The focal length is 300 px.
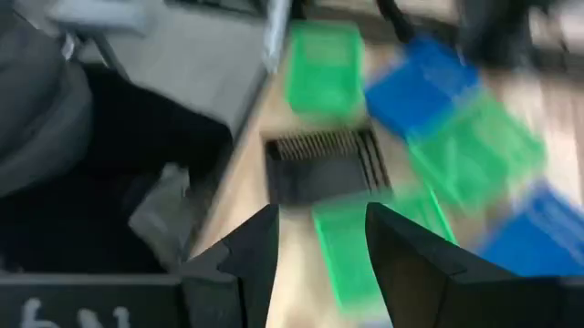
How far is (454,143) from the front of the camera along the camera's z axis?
446mm

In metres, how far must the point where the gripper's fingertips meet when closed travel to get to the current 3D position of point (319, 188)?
0.333

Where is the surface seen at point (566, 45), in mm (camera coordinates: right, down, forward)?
(514, -228, 551)

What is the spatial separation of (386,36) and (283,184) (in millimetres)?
368

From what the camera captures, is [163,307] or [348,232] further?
[348,232]

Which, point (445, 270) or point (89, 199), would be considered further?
point (89, 199)

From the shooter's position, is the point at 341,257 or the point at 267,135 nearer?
the point at 341,257

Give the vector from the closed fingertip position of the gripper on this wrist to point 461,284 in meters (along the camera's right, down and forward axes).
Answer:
(0.021, 0.004, -0.054)

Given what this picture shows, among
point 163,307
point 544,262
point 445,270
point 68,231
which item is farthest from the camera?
point 68,231

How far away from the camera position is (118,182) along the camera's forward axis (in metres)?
0.559

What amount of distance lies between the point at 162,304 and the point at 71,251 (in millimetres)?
503

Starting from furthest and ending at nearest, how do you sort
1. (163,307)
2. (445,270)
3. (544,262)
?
(544,262), (445,270), (163,307)

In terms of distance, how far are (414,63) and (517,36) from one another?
0.608 feet

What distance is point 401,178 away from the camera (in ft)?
1.463

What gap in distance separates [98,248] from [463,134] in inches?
22.91

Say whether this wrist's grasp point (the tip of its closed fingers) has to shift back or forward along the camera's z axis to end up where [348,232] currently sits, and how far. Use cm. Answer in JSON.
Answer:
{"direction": "forward", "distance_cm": 29.0}

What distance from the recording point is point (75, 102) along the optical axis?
45.2 cm

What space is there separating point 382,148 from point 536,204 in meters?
0.214

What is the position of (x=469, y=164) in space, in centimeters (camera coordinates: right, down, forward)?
(25.7, -0.1, 42.8)

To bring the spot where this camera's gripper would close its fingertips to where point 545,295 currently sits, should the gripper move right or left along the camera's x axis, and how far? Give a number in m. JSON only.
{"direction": "right", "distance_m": 0.023}

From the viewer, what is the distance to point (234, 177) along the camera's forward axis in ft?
1.493

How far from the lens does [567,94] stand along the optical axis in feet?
1.683

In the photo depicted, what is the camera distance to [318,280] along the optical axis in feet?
1.257

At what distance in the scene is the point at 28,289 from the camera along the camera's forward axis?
3.4 cm

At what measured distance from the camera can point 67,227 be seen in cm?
43.2

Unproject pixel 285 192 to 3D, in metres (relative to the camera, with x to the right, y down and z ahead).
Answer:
(-0.014, 0.041, 0.439)

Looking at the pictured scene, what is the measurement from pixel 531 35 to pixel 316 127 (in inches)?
18.58
